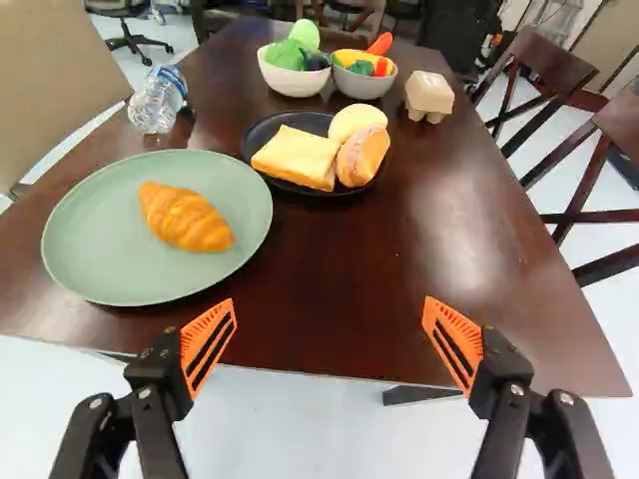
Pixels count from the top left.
Operator: Which is at a greater distance from the camera, point [344, 227] or point [141, 72]?
Robot: Point [141, 72] is the farther one.
Operator: How far from the camera would you say point [355, 276] is?
Robot: About 11.7 inches.
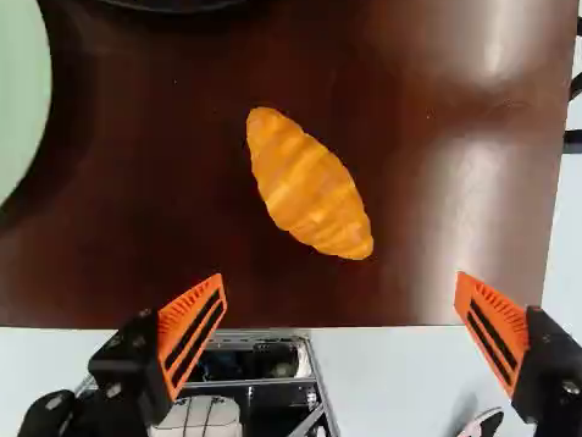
Operator: How far from the camera would you say point [525, 5] is?
Robot: About 9.6 inches.
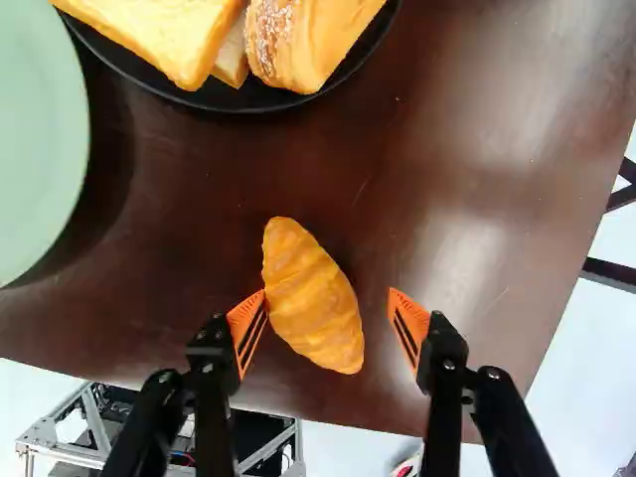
Operator: How far from the camera would you say point [463, 62] is?
Robot: About 7.7 inches.
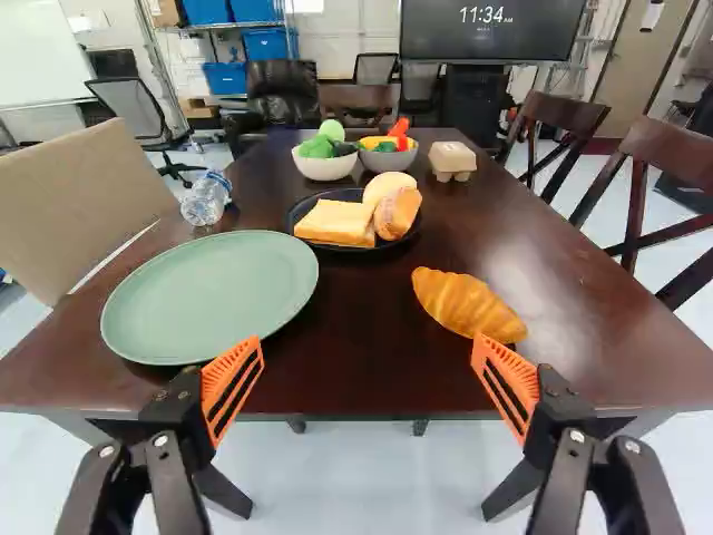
Operator: How far from the camera would you say point [255, 76] is?
Robot: About 99.3 inches.
